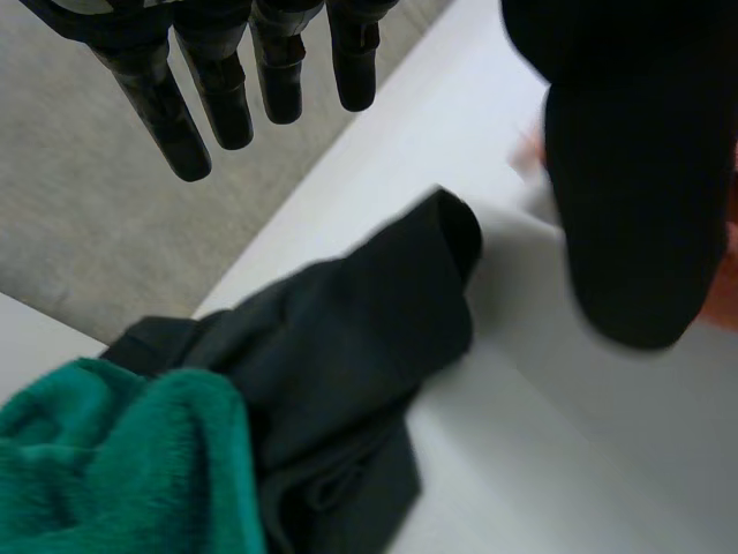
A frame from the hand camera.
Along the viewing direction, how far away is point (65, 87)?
Roughly 47.0 cm.
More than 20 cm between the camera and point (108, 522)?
nope
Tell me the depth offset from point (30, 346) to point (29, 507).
Something like -33.6 cm.
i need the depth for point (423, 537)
Looks like 14.9 cm.
